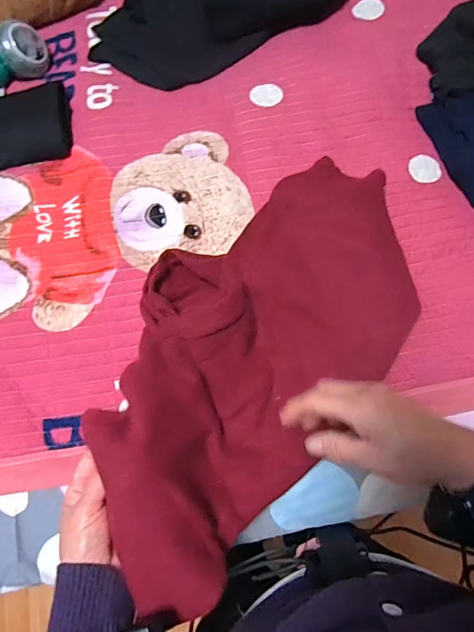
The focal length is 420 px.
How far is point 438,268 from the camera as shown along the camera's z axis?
20.19 inches

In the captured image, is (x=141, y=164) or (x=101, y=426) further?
(x=141, y=164)

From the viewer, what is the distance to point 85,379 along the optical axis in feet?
1.531

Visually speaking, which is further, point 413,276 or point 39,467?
point 413,276

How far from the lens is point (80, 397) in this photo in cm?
46.2

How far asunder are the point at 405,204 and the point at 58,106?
46.0cm

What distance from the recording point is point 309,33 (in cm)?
60.6

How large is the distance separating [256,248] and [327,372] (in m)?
0.152

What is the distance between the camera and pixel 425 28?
0.606 m

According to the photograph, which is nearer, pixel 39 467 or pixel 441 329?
pixel 39 467

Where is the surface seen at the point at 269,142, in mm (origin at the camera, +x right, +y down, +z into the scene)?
(44, -231, 554)

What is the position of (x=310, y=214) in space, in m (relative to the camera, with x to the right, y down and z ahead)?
(0.082, -0.113, 0.466)

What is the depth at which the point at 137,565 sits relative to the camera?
1.097ft

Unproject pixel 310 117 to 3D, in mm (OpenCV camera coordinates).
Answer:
(99, -268, 559)

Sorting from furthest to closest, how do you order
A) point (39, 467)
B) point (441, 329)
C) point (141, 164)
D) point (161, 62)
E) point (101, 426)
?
point (161, 62) → point (141, 164) → point (441, 329) → point (39, 467) → point (101, 426)

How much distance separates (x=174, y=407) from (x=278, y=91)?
1.469 feet

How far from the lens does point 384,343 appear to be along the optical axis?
468 mm

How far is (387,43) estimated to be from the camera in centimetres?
60.5

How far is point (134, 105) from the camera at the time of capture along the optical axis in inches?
22.32

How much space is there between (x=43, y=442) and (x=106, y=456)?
137 millimetres

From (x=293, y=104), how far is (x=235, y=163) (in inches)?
4.74

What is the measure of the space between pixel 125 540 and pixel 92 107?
0.522 metres

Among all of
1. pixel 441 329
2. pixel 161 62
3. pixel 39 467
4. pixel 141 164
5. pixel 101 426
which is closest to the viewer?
pixel 101 426
